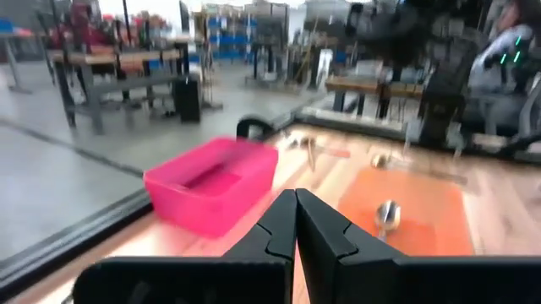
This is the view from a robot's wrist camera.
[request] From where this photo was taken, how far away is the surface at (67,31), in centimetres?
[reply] 293.5 centimetres
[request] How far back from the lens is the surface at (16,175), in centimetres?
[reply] 218.2 centimetres
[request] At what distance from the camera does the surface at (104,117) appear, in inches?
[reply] 143.2 inches
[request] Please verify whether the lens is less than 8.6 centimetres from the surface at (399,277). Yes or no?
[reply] yes
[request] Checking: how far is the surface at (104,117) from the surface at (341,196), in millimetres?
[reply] 4003 millimetres
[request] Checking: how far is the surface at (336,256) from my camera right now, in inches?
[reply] 2.4 inches
